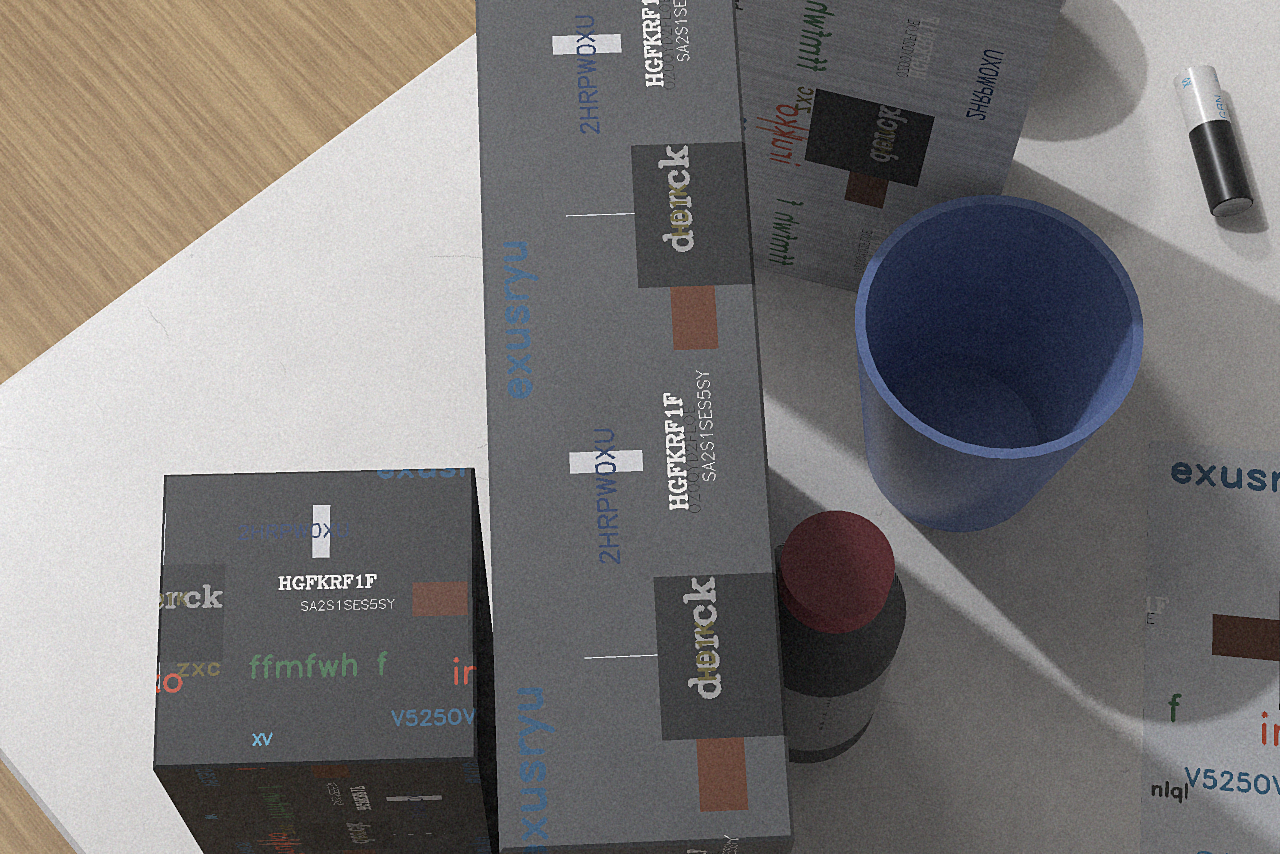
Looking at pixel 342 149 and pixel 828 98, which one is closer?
pixel 828 98

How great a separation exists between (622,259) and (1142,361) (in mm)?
345

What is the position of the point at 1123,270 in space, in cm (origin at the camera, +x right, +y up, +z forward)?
(13.8, 4.5, 75.2)

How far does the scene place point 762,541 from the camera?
520 mm

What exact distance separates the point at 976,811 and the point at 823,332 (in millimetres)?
163

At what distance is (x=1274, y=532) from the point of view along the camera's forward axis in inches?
32.41

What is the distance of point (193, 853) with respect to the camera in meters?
0.779

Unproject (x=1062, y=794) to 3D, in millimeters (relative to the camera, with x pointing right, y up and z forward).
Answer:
(127, -111, 791)

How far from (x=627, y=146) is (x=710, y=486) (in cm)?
7.8

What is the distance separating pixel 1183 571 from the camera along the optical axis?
818mm

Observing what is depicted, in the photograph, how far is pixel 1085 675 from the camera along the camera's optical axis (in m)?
0.805

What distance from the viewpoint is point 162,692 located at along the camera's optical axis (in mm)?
588

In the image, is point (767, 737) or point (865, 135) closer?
point (767, 737)

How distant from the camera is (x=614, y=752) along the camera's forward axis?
0.503 m

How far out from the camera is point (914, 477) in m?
0.777

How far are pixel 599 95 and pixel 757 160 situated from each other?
0.234m

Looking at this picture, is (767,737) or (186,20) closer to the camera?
(767,737)
